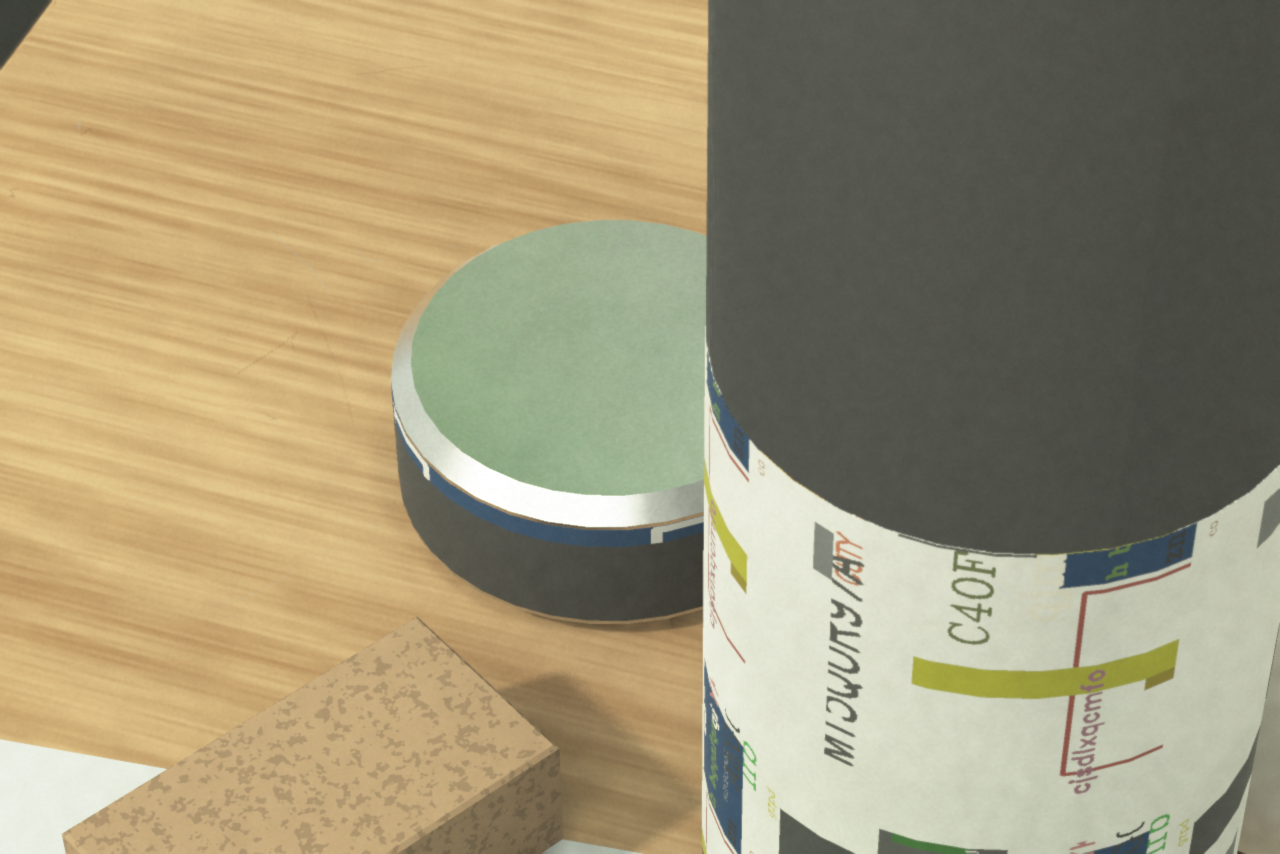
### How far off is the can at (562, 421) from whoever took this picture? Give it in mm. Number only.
648

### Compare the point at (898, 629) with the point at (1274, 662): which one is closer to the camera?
point at (898, 629)

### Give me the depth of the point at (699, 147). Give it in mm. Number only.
758

